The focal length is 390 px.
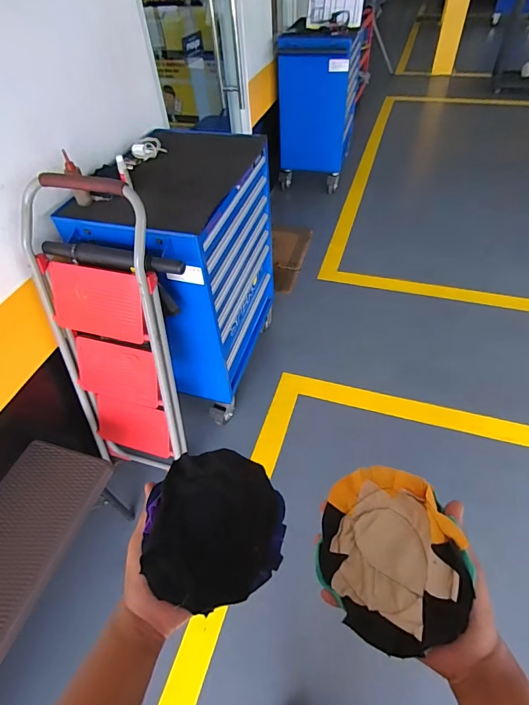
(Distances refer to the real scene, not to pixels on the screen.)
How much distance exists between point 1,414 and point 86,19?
1184 millimetres

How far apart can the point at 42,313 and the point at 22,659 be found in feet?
3.244

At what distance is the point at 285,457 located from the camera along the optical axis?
156.7cm

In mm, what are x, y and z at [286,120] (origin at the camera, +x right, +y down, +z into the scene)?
(145, -1524, 2540)

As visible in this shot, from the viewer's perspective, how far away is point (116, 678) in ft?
1.158

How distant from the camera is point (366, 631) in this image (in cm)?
36.8

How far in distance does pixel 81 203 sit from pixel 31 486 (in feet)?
2.694

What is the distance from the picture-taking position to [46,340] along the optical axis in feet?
3.817

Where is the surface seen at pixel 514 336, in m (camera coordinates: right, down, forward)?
(1.301, -0.083, 2.014)

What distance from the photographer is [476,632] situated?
13.16 inches

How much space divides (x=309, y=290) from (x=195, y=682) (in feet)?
5.693

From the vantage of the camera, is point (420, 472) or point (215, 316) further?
point (420, 472)

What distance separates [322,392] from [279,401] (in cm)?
20.2

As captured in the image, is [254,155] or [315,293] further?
[315,293]

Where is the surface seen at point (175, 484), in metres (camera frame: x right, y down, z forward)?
(-0.099, 0.146, 0.430)

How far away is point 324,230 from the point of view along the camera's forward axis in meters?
2.495

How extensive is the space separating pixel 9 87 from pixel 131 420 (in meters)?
1.047

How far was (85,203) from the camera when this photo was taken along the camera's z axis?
1.098m

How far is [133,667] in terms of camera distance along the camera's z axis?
14.36 inches

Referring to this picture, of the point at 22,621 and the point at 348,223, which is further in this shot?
the point at 348,223

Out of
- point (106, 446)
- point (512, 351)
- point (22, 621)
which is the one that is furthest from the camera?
point (512, 351)

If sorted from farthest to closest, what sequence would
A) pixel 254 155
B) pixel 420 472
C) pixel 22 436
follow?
pixel 420 472
pixel 254 155
pixel 22 436

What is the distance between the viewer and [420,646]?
0.343m
